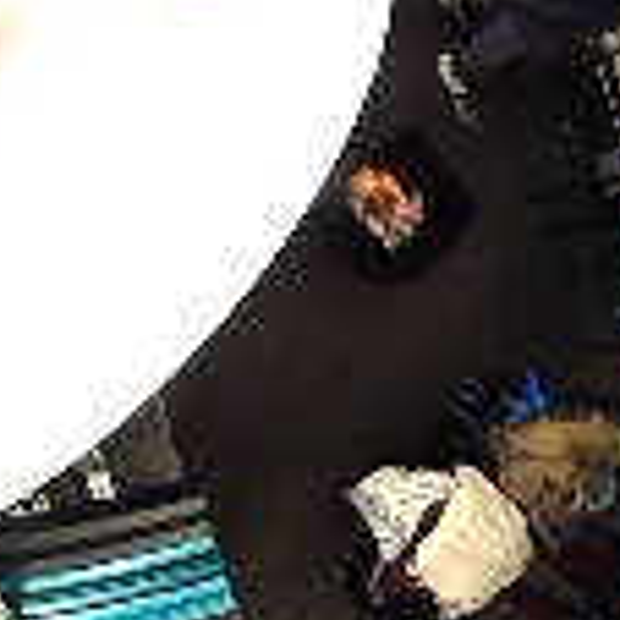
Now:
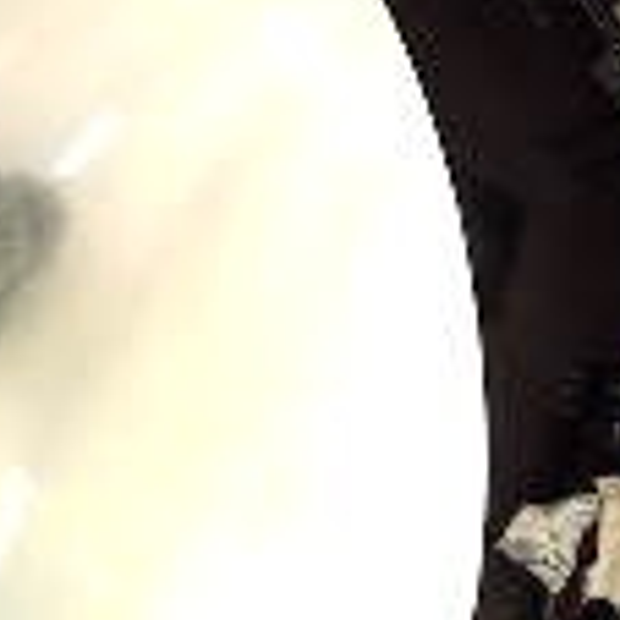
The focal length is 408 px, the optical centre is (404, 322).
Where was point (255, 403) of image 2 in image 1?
[257, 46]
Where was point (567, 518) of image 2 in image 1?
[419, 486]
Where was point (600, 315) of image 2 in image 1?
[519, 349]
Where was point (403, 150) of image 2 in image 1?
[367, 9]
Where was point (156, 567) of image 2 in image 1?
[173, 76]
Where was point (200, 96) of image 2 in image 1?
out of view
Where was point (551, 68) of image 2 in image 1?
[557, 139]
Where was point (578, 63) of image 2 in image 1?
[586, 149]
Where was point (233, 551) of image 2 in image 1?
[209, 90]
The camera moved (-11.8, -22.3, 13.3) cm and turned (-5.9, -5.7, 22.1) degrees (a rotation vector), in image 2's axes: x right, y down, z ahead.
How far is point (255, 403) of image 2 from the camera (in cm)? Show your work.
Same point in image 1: (257, 46)
Lens distortion: too large to triangulate
Depth by eye ≈ 13.9 cm
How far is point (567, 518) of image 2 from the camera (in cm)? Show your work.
Same point in image 1: (419, 486)
Lens distortion: too large to triangulate
Depth by eye ≈ 88.9 cm
